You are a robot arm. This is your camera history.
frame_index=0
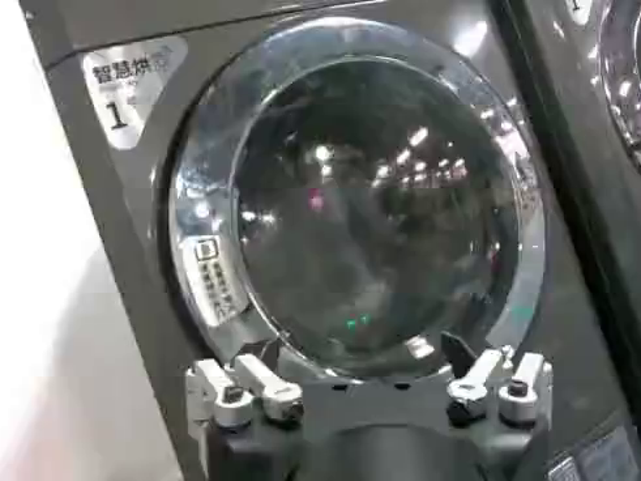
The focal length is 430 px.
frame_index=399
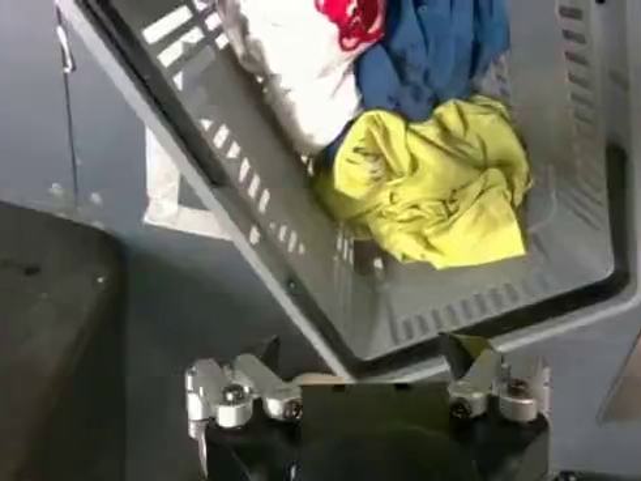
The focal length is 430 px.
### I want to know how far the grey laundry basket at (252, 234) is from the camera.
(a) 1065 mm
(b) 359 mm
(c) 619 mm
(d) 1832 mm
(b) 359 mm

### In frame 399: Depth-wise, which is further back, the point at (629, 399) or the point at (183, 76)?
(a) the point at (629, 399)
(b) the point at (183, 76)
(a) the point at (629, 399)

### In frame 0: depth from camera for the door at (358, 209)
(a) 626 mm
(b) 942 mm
(a) 626 mm

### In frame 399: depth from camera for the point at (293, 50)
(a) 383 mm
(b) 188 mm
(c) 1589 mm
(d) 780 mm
(a) 383 mm

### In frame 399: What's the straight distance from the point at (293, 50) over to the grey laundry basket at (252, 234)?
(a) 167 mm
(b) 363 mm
(a) 167 mm

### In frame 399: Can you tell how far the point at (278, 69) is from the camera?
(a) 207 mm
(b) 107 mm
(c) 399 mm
(c) 399 mm

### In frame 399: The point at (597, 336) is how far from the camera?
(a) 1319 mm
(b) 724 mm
(b) 724 mm

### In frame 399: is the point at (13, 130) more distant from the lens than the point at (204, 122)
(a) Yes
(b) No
(a) Yes

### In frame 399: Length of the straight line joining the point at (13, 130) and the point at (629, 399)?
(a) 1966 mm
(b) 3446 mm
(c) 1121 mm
(c) 1121 mm

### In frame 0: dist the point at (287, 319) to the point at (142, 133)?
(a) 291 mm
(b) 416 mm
(a) 291 mm

